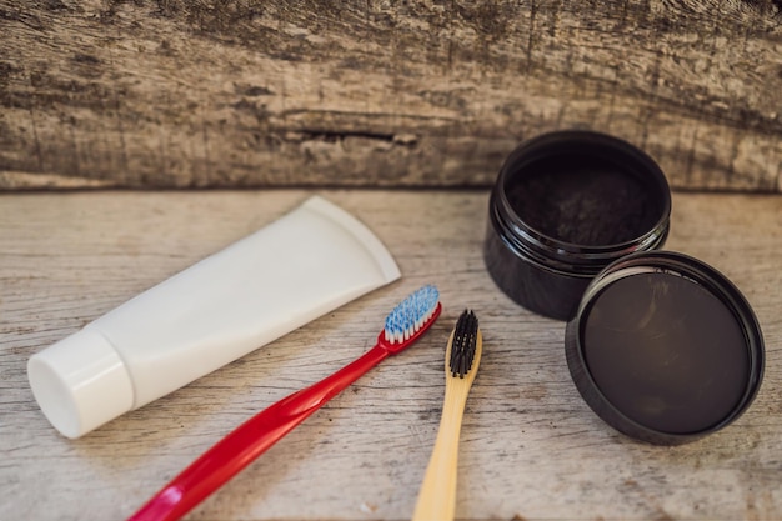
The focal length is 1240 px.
Please estimate how far the white tube cap at column 80, row 382 lies from the black toothbrush bristle at column 464, row 344. Answer in centimeters. -> 13.5
Please estimate how far the jar rim at column 566, row 248 lies from the black jar lid at column 663, row 349. Answer in centimeters. -> 5.0
Please estimate how far the white toothpaste tube at column 210, row 316 lies from point column 610, row 48. Answer in centimeters. -> 18.7
Please estimate how far point column 756, row 84 lies from point column 34, row 213. Answer in centimeters. -> 29.4
what depth is the jar rim at column 566, row 248 at
Answer in centimeters. -> 44.4
Camera-to-white toothpaste tube at column 210, row 316 range in centimeters? -> 44.4
Please tell me whether the white tube cap at column 80, row 382 or point column 371, row 104 is farther from the camera. -> point column 371, row 104
